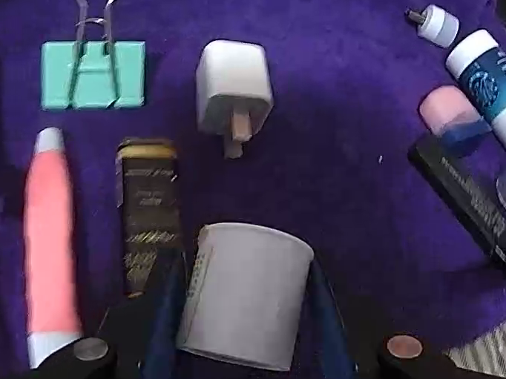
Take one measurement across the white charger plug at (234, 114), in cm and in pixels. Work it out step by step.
Physical size ~ 4.8 cm
Edges: (233, 41), (236, 157)
Size in pixels = sqrt((236 - 233)**2 + (157 - 41)**2) = 116 px
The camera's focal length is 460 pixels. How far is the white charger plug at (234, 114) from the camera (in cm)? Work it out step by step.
Distance from the camera = focal length * physical size / size in pixels = 460 * 4.8 / 116 = 19.0 cm
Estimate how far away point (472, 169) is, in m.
0.23
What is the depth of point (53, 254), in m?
0.13
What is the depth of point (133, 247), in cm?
14.5
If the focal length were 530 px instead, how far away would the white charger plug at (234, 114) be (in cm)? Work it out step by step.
Distance from the camera = focal length * physical size / size in pixels = 530 * 4.8 / 116 = 21.9 cm
